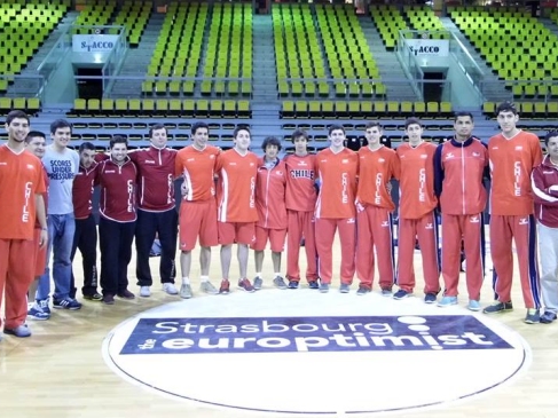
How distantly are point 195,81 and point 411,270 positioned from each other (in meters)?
11.9

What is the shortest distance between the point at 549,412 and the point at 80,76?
1570cm

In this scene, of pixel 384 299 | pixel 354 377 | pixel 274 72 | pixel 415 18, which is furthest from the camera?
pixel 415 18

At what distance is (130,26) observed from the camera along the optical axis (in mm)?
21105

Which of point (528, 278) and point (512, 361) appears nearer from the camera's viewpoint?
point (512, 361)

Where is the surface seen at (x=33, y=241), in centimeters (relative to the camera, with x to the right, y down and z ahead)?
(-183, 24, 492)

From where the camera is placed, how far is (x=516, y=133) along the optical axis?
5.42 meters

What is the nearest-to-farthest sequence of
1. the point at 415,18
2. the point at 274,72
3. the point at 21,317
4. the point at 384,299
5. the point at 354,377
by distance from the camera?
the point at 354,377, the point at 21,317, the point at 384,299, the point at 274,72, the point at 415,18

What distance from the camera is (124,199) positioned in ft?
19.4

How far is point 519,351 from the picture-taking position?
4.47 metres

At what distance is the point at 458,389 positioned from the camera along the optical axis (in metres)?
3.72

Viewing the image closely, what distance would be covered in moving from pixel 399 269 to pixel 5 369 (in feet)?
11.4

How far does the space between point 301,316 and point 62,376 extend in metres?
2.01

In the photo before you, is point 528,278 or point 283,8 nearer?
point 528,278

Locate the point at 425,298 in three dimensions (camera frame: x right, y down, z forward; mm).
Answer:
(1317, 802, 5899)

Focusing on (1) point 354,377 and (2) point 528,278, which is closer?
(1) point 354,377

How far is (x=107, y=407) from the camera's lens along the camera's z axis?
11.5 ft

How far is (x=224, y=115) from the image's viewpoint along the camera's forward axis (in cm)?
1631

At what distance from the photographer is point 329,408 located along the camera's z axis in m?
3.43

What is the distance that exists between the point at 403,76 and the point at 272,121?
413 cm

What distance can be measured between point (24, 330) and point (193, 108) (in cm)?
1172

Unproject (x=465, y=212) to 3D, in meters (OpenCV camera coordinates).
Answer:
(1.59, 0.03, 5.58)

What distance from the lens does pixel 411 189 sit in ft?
19.3
